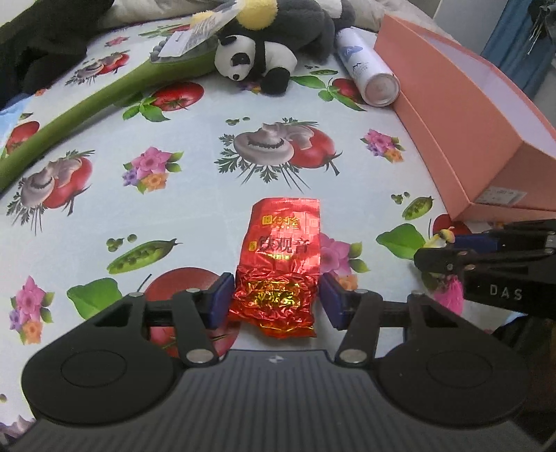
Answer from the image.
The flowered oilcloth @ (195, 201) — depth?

roughly 206 mm

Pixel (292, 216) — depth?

roughly 185 mm

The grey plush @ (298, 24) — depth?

roughly 276 mm

